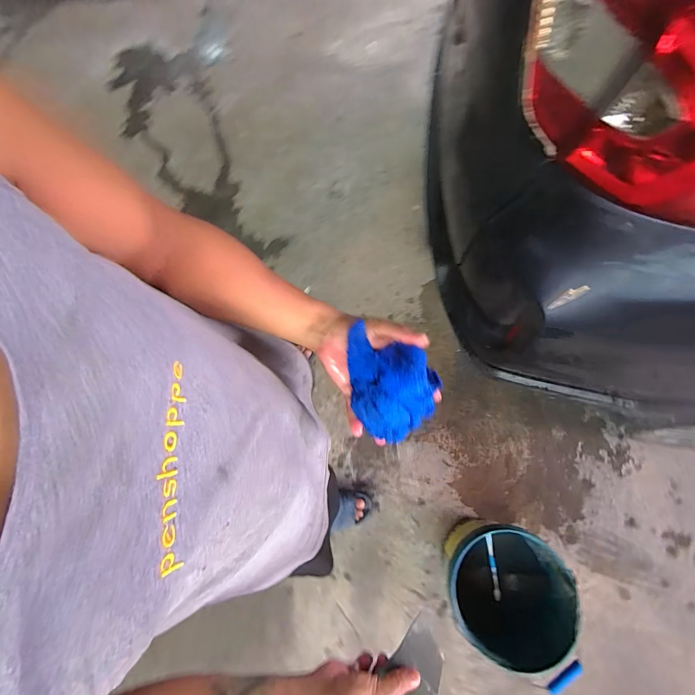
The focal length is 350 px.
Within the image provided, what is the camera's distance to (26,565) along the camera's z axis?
164 mm

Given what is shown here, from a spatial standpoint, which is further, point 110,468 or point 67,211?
point 67,211

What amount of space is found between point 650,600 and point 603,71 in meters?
1.522

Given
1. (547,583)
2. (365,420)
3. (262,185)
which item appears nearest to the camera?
(365,420)

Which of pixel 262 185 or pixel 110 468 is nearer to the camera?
pixel 110 468

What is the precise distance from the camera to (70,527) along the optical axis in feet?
0.604

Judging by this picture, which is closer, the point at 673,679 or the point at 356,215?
the point at 673,679

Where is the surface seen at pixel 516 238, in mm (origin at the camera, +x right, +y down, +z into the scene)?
(284, -183, 589)

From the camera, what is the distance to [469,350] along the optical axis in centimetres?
88.7

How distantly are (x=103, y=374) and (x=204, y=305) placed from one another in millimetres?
209

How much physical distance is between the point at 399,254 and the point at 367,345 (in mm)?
1211

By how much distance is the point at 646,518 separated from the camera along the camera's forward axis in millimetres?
1220

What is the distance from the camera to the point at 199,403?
293mm

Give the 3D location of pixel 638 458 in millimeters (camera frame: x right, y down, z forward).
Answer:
(1041, 396, 1251)

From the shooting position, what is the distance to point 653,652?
3.530 ft

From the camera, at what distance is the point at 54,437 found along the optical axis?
17.9cm

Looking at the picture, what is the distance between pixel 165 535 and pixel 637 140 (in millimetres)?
586

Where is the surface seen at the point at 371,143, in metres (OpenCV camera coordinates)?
(0.123, -1.041, 1.784)

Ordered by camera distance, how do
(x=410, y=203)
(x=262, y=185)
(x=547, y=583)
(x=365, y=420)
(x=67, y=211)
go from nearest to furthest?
(x=67, y=211) < (x=365, y=420) < (x=547, y=583) < (x=410, y=203) < (x=262, y=185)

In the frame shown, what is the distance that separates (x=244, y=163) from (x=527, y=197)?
1.702m

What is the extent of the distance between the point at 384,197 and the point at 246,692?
1688mm

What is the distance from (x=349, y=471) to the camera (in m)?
1.301

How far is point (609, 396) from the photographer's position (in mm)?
840
